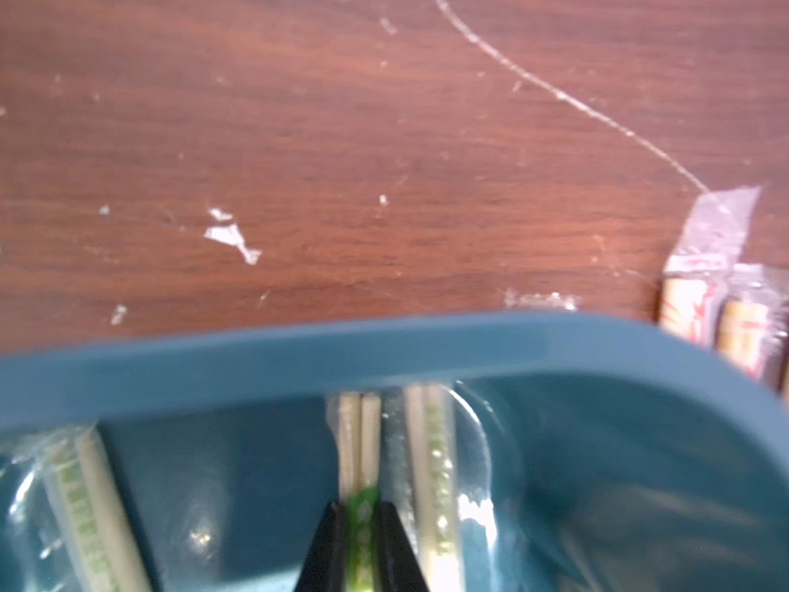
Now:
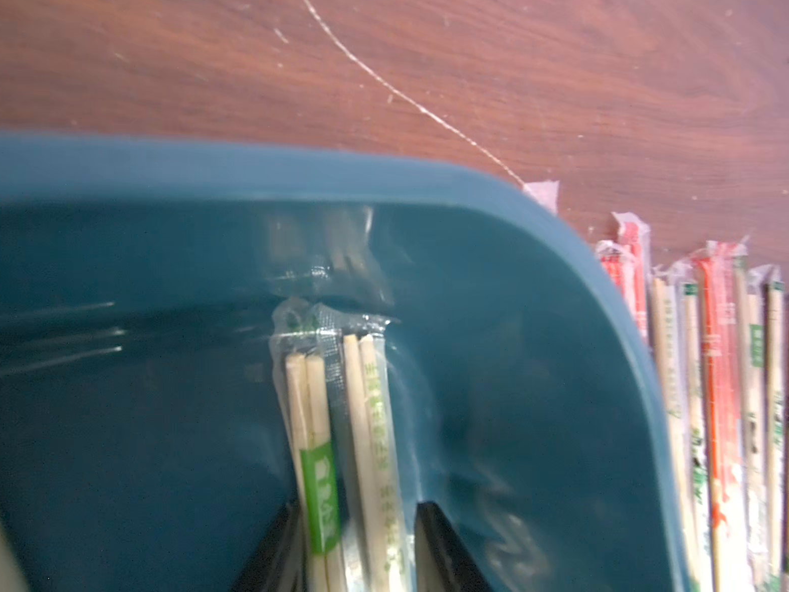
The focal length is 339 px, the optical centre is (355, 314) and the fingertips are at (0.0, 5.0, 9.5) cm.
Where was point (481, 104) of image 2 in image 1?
[652, 76]
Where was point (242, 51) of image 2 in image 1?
[343, 52]
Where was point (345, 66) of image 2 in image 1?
[462, 51]
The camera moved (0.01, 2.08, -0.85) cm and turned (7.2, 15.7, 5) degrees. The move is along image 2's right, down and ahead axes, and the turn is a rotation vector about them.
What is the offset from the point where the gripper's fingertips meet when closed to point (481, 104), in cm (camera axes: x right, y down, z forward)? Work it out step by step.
In image 1: (652, 76)
Lens distortion: small
With the camera's turn undone = (652, 76) rotated by (-7.2, -15.7, -5) degrees = (489, 149)
Shift in y = 149 − 104 = 45 px
Pixels from centre = 149 − 314 = -165 px
Depth = (focal length × move down − pixels from centre × move ahead) ÷ shift = (339 × 2.08 − (-165) × (-0.85)) ÷ 45 = (705.12 − 140.25) ÷ 45 = 564.87 ÷ 45 = 12.6 cm
Right of the camera ≈ 4.7 cm
Down from the camera ≈ -7.3 cm
Offset = (right, down, depth) − fingertips = (4.7, -7.3, 12.6) − (0.0, 5.0, 9.5) = (4.7, -12.3, 3.1) cm
Is that point where the fingertips would close? no
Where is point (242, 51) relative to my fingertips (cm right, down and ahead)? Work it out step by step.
In image 1: (343, 52)
Lens distortion: small
With the camera's turn undone = (343, 52) rotated by (-7.2, -15.7, -5) degrees = (231, 108)
Shift in y = 108 − 51 = 57 px
Pixels from centre = 108 − 314 = -206 px
Depth = (focal length × move down − pixels from centre × move ahead) ÷ shift = (339 × 2.08 − (-206) × (-0.85)) ÷ 57 = (705.12 − 175.1) ÷ 57 = 530.02 ÷ 57 = 9.3 cm
Right of the camera ≈ -3.1 cm
Down from the camera ≈ -6.8 cm
Offset = (right, down, depth) − fingertips = (-3.1, -6.8, 9.3) − (0.0, 5.0, 9.5) = (-3.1, -11.8, -0.2) cm
Is that point where the fingertips would close? no
